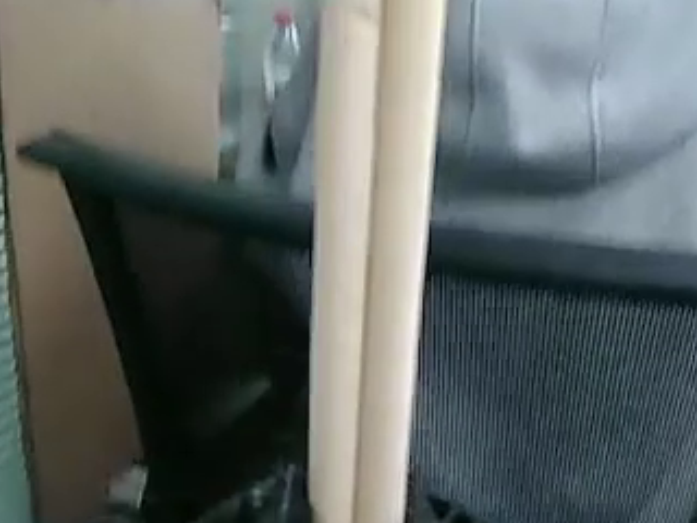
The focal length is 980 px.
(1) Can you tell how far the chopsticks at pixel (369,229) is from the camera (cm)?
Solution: 11.7 cm.
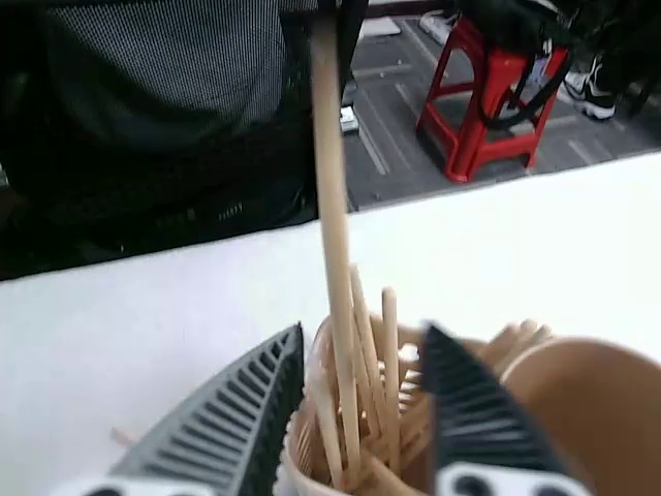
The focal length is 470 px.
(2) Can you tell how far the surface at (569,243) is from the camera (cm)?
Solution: 43.5 cm.
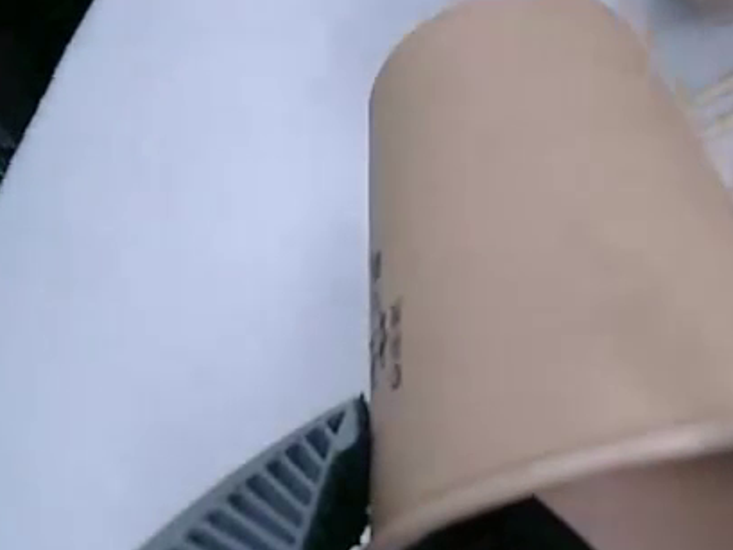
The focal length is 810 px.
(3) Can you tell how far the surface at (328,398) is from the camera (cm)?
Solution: 33.1 cm.
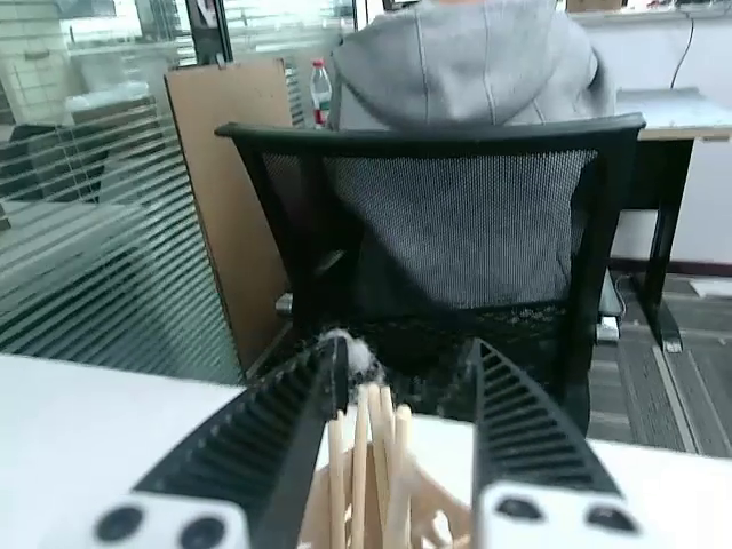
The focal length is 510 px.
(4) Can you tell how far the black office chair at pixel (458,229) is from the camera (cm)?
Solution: 66.6 cm.
